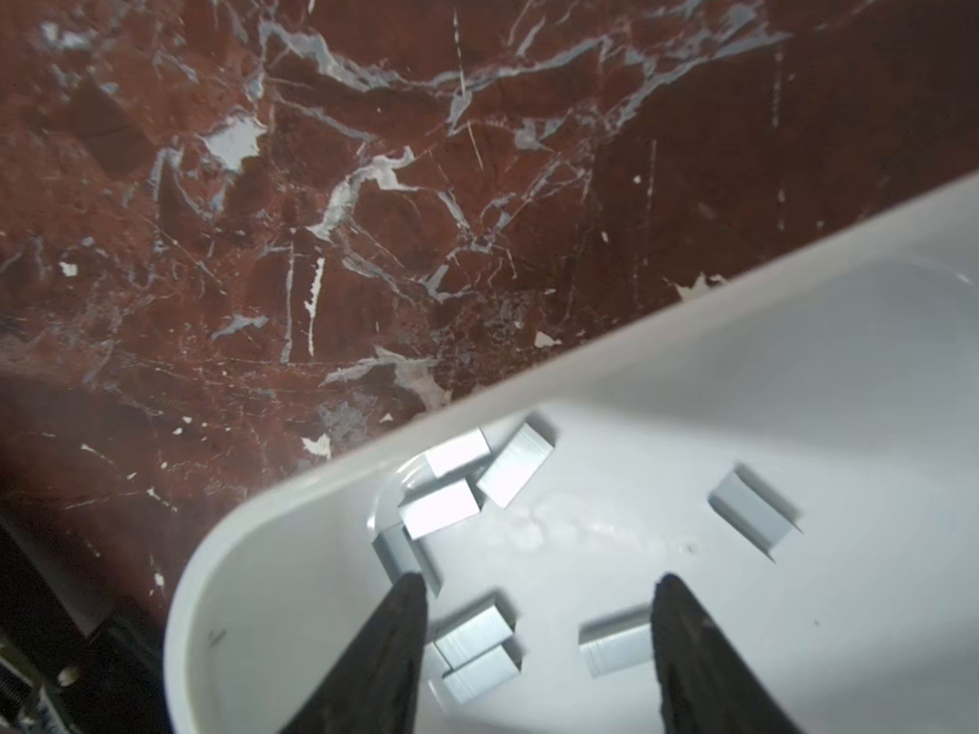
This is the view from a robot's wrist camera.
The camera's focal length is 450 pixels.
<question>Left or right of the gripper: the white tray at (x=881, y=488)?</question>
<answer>Right</answer>
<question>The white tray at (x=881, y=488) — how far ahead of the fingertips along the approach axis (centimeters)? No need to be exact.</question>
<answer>About 4 centimeters</answer>
